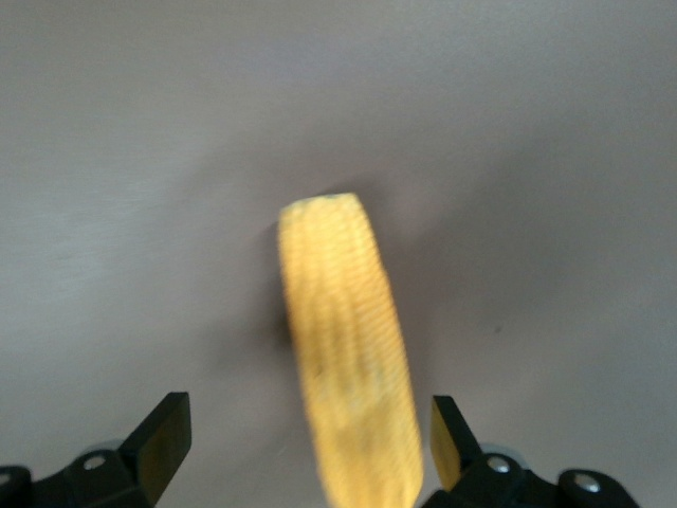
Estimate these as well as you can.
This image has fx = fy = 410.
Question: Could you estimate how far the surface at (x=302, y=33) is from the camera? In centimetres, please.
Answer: 18.9 cm.

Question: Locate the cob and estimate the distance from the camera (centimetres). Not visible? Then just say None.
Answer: (x=349, y=361), 17.6 cm

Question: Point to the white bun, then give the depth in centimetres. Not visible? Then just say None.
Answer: None

